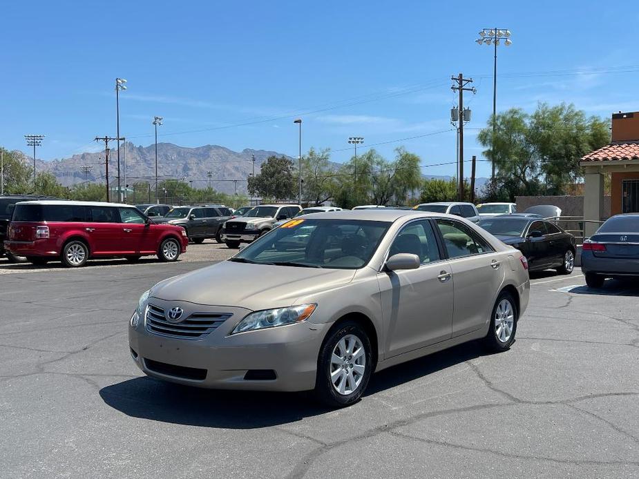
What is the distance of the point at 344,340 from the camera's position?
5.49 meters

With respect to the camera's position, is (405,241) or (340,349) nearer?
(340,349)

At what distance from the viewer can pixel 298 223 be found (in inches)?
270

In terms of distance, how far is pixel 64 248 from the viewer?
17844 millimetres

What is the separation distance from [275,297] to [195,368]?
2.59 ft

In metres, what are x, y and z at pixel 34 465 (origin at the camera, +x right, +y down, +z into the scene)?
(-1.77, 1.41, 4.29)

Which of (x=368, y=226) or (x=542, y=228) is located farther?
(x=542, y=228)

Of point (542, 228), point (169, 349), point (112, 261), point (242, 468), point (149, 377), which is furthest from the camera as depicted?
point (112, 261)

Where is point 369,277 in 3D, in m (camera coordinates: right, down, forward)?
(0.42, 0.32, 5.79)

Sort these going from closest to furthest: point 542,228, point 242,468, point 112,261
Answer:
point 242,468 → point 542,228 → point 112,261

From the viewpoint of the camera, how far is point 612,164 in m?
22.3

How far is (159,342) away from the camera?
529cm

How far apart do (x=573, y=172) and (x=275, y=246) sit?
53.5 meters

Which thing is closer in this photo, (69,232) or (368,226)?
(368,226)

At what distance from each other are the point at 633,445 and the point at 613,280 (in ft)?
37.7

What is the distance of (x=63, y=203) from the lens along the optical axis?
18.0 metres

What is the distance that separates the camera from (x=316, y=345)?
205 inches

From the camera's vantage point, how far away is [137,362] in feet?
18.4

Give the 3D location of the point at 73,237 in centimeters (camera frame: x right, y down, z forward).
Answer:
(-644, -6, 1805)

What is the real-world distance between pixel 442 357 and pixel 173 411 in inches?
126

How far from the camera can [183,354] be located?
16.8 ft

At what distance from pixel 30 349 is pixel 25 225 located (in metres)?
10.8

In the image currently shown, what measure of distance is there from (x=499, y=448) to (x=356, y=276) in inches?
70.1
